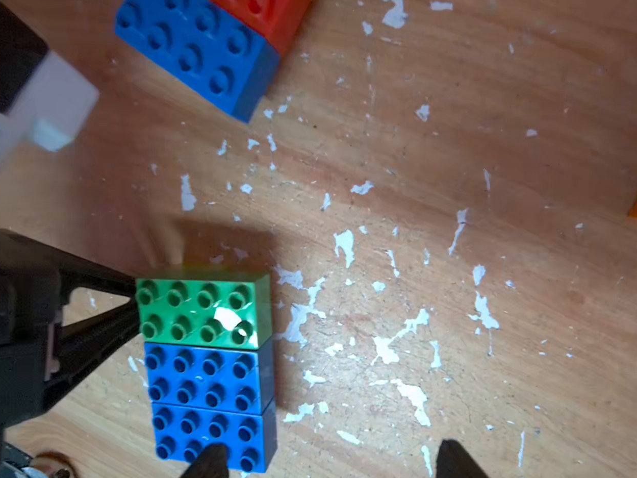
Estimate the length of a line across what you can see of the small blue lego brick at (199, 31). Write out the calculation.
Real size ≈ 3.2 cm
Endpoints: (170, 74), (217, 7)
Size in pixels = √((217 - 170)² + (74 - 7)²) = 82 px
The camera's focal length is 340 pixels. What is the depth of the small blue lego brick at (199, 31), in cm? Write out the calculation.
Distance = focal length · real size / size in pixels = 340 · 3.2 / 82 = 13.3 cm
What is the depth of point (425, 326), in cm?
18.7
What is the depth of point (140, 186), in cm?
20.5
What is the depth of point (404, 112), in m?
0.170
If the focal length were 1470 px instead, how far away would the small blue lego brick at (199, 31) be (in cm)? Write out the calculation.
Distance = focal length · real size / size in pixels = 1470 · 3.2 / 82 = 57.4 cm
